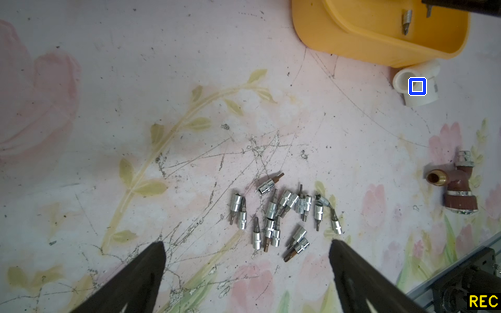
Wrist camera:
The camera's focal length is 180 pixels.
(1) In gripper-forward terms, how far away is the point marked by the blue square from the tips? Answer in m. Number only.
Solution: 0.20
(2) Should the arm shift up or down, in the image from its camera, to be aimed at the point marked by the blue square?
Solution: up
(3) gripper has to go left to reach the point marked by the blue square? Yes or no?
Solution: no
